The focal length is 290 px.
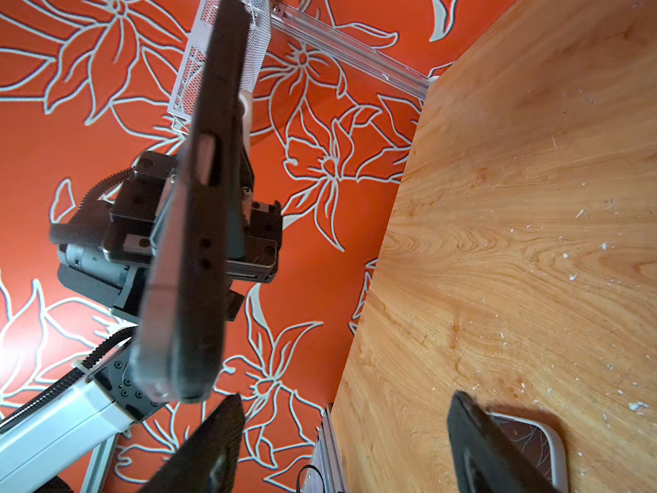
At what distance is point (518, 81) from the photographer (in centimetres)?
32.4

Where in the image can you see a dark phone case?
(175, 367)

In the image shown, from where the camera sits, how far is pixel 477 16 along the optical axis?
456mm

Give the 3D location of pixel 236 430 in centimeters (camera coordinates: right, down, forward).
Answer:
(-2.7, 5.2, 9.0)

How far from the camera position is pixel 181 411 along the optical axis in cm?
64.2

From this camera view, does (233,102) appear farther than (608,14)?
No

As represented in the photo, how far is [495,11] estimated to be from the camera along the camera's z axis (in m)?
0.435

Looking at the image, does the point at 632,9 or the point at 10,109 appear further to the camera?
the point at 10,109

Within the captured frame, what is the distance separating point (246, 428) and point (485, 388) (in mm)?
583

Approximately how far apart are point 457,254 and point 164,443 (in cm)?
69.1

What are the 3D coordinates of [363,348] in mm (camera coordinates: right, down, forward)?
(69, 182, 557)

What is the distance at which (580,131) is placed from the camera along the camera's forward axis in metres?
0.227

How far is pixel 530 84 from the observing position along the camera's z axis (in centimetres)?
30.4

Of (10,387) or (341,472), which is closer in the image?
(341,472)

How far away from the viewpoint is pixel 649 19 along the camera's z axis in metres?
0.196

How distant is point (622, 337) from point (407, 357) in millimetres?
258

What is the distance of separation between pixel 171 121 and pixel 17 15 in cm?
30.0

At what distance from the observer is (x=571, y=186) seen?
22.2cm
